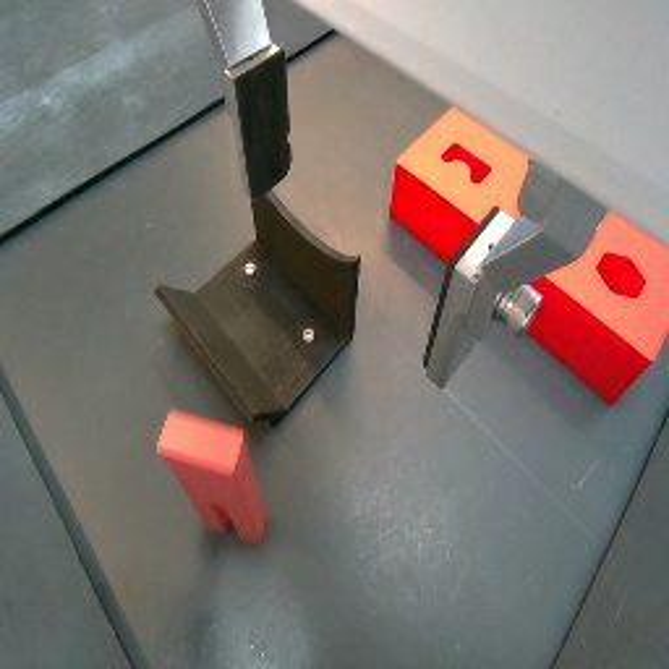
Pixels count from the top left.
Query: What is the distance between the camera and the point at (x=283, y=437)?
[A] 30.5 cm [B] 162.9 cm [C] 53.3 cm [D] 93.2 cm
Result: A
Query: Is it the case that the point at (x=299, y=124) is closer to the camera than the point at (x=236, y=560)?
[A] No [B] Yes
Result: A
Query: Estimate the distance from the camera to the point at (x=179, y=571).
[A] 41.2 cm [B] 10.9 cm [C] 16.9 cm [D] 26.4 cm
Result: D
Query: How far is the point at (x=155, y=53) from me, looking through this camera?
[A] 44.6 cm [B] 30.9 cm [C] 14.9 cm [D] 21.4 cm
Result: A
